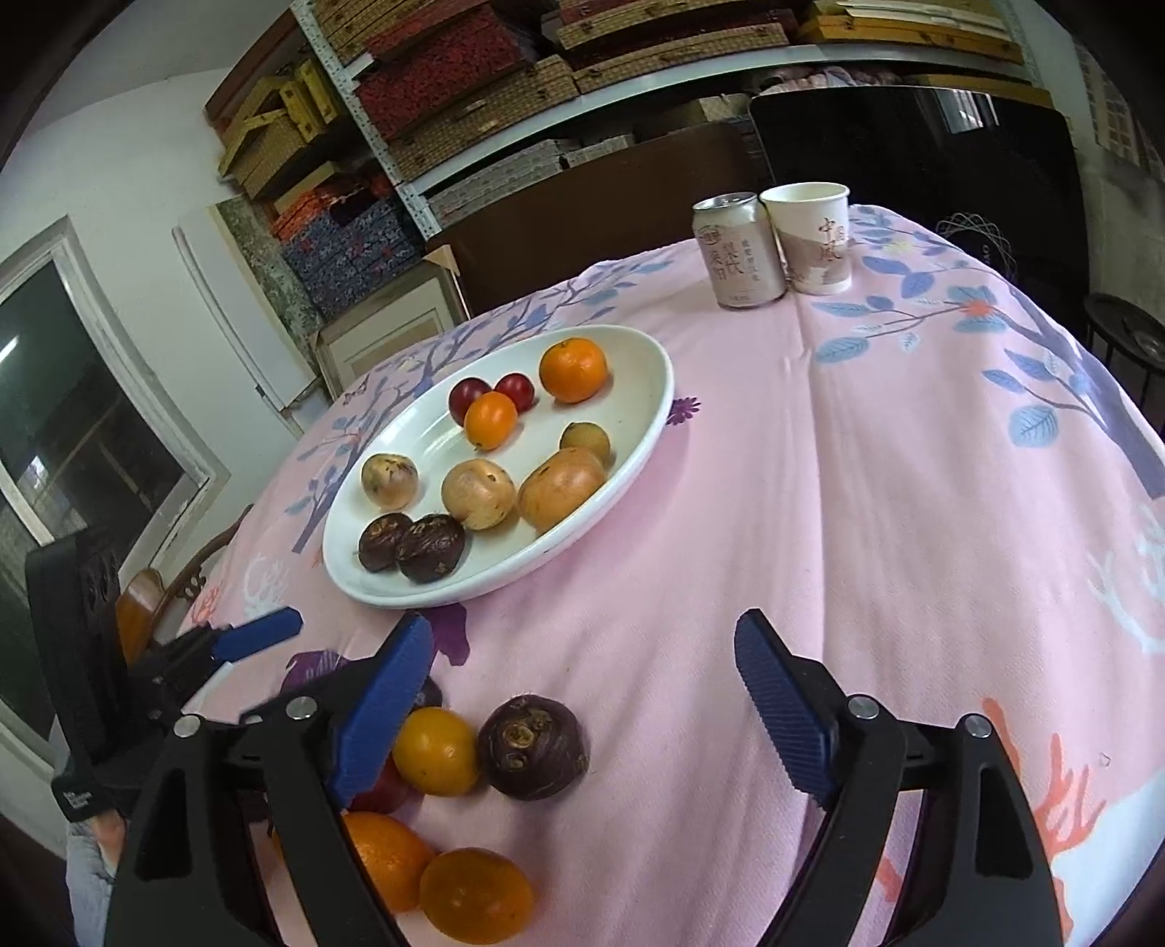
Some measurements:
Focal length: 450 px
Pushing the orange @ [572, 369] in a straight line until it touches the paper cup: which way does the orange @ [572, 369] travel in the camera's view, right or left? -> right
To nest the paper cup onto the orange @ [572, 369], which horizontal direction must the paper cup move as the camera sees it: right or left? -> left
